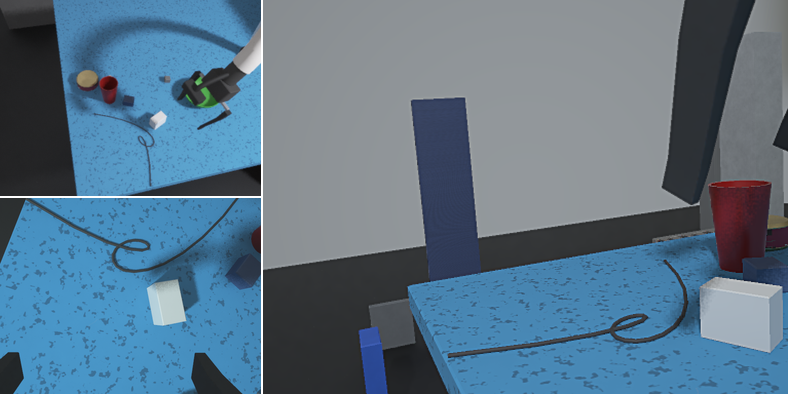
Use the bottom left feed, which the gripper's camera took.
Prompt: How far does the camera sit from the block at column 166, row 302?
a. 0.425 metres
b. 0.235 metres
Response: b. 0.235 metres

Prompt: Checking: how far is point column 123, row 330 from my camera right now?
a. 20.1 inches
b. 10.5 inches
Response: b. 10.5 inches

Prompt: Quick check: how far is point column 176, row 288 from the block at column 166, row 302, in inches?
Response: 0.9 inches.

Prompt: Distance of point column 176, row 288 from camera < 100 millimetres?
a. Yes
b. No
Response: b. No

